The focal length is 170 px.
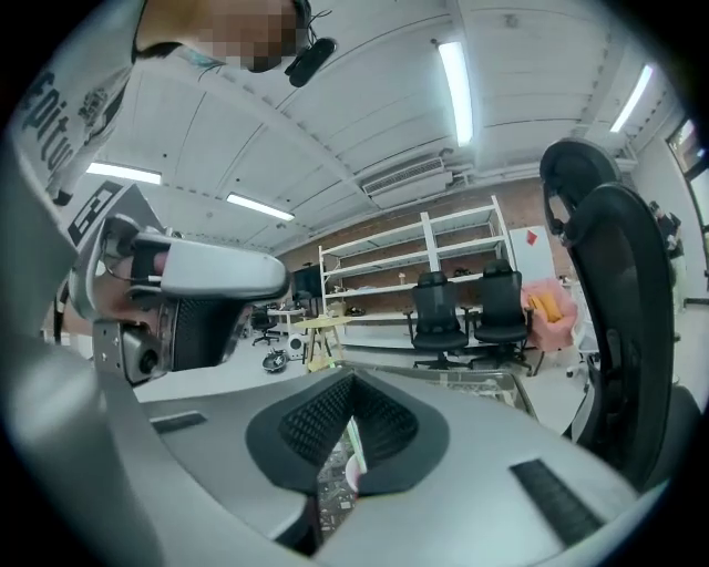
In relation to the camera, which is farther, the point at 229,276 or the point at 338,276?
the point at 338,276

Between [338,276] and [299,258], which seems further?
[299,258]

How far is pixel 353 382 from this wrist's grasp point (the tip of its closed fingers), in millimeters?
16

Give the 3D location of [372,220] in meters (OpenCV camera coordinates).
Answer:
(0.278, -1.081, 2.863)

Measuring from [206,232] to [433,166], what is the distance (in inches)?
171.33

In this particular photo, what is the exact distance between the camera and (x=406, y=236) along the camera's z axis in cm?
229.7

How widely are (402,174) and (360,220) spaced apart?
1202 mm

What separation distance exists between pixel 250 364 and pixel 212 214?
2648mm

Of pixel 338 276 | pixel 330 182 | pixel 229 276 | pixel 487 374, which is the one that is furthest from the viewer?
pixel 338 276

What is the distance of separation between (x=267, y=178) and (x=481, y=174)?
2920mm

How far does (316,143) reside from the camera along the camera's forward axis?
146.2 centimetres

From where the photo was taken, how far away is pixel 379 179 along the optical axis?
2031mm

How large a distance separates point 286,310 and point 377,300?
2038mm

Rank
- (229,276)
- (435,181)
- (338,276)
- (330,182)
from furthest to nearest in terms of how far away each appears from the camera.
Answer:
(338,276) → (330,182) → (435,181) → (229,276)

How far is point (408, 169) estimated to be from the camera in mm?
1857

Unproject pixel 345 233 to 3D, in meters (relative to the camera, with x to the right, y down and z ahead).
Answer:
(-0.236, -0.942, 3.163)

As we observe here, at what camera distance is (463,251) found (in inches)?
73.92

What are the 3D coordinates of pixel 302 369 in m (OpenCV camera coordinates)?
(-0.675, 1.097, 1.882)

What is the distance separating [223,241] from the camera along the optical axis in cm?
334.9

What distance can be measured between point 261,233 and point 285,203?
1.285 m

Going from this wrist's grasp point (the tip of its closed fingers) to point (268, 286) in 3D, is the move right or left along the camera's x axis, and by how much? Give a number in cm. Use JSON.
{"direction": "left", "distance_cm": 4.6}

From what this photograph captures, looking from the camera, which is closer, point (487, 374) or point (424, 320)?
point (487, 374)

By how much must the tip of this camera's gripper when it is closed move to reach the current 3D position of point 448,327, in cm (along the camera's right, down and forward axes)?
(86.7, 38.1, 132.8)

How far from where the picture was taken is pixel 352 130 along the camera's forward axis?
1395 mm

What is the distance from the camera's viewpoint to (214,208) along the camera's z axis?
2.033 metres

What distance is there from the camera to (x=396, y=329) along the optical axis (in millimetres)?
2394

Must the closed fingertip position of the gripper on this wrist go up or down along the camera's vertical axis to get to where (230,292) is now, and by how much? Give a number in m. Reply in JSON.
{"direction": "up", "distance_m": 0.047}
